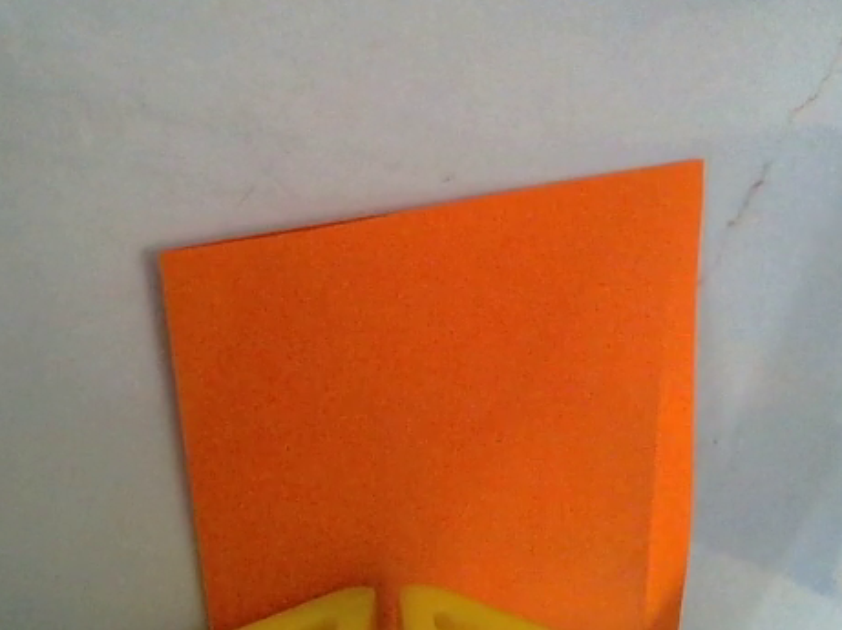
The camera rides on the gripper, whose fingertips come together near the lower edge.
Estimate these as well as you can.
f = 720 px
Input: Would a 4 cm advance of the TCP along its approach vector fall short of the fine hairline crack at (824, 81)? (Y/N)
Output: Y.
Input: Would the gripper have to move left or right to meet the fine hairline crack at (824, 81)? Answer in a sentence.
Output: With respect to the fingers, the fine hairline crack at (824, 81) is located on the right.
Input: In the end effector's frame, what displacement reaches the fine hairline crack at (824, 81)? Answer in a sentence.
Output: You'd move 9.0 cm to the right, 6.0 cm up and 8.5 cm forward.
